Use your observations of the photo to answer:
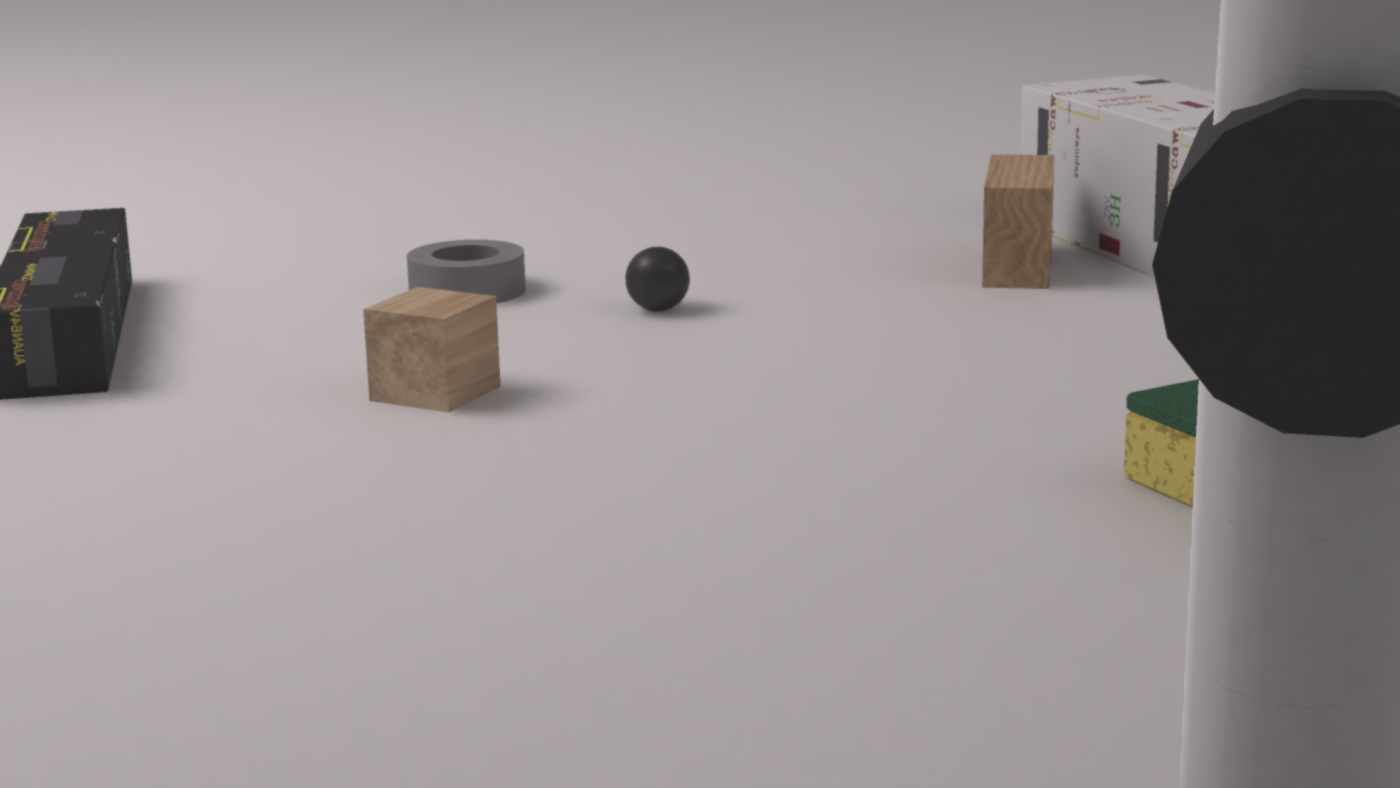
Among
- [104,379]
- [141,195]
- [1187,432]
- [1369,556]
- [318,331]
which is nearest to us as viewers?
[1369,556]

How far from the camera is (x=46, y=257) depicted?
0.981m

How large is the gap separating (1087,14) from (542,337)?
1084 mm

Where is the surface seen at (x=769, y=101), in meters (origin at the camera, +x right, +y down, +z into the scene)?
(0.048, -0.203, 1.546)

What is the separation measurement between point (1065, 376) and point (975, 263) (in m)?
0.193

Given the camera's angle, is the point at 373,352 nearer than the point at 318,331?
Yes

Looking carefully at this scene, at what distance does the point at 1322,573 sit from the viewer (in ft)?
1.335

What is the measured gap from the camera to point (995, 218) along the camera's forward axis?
3.397 feet

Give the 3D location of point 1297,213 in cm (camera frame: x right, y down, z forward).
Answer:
(10.2, -3.1, 38.0)

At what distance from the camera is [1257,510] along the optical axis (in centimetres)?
40.9

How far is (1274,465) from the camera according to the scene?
40.5 cm

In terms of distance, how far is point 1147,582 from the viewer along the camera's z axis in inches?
27.35

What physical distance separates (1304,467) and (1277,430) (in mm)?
15

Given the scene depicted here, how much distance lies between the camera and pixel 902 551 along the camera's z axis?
2.376ft

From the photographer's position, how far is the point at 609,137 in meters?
1.429

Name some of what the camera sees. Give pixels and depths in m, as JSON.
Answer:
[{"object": "block", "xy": [1018, 221], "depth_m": 1.034}, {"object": "cube", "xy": [432, 348], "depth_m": 0.872}]

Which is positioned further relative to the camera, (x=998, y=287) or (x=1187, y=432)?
(x=998, y=287)

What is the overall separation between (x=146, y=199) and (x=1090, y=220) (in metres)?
0.538
